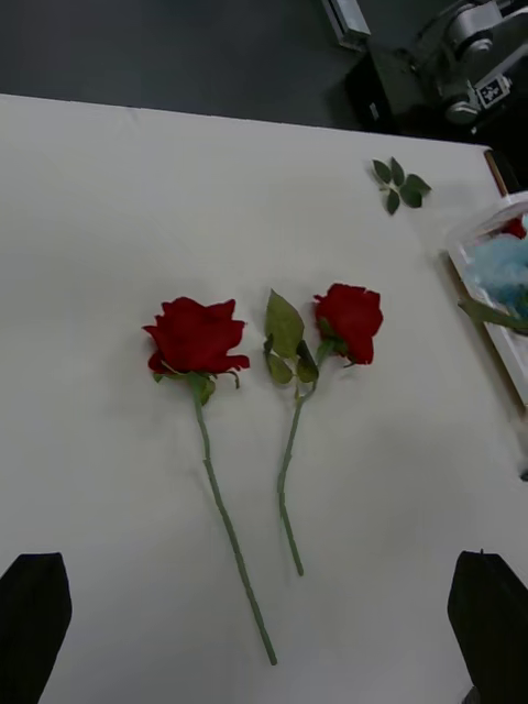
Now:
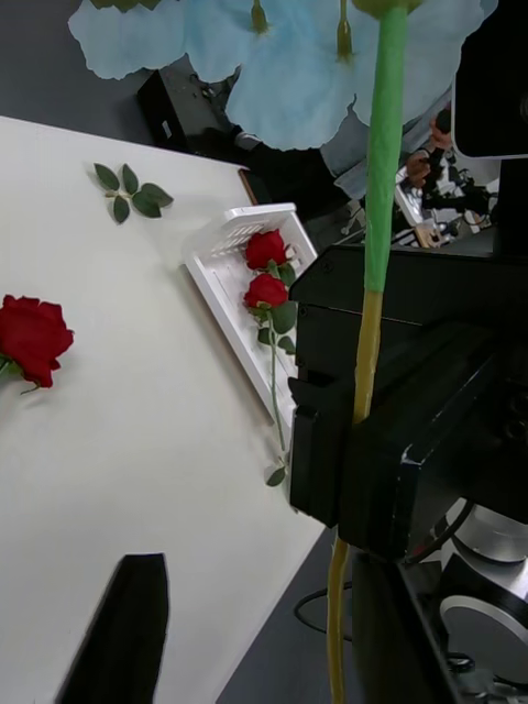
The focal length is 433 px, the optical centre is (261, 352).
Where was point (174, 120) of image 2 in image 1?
[383, 101]
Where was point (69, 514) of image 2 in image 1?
[371, 474]
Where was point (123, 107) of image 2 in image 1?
[333, 94]
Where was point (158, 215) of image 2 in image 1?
[420, 204]
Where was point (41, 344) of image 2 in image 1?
[364, 327]
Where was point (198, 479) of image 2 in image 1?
[463, 461]
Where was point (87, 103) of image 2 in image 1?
[302, 96]
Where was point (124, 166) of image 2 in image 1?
[392, 159]
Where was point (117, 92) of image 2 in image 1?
[327, 81]
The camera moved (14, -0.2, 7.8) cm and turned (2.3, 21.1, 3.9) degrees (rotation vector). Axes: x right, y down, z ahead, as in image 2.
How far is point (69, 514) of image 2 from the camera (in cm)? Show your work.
Same point in image 1: (371, 474)
Lens distortion: small
With the camera's turn undone = (371, 474) rotated by (-2.3, -21.1, -3.9) degrees = (218, 487)
Shift in x = 218 - 69 = 149 px
Pixels from centre = 218 - 261 = -43 px
Depth = (focal length * move right - pixels from centre * move ahead) / shift = (433 * 14 - (-43) * 7.8) / 149 = (6062 - (-335.4)) / 149 = 6397.4 / 149 = 42.9 cm
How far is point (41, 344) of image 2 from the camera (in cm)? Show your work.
Same point in image 1: (364, 327)
Lens distortion: small
With the camera's turn undone = (364, 327) rotated by (-2.3, -21.1, -3.9) degrees = (201, 343)
Shift in x = 201 - 41 = 160 px
Pixels from centre = 201 - 261 = -60 px
Depth = (focal length * move right - pixels from centre * move ahead) / shift = (433 * 14 - (-60) * 7.8) / 160 = (6062 - (-468)) / 160 = 6530 / 160 = 40.8 cm
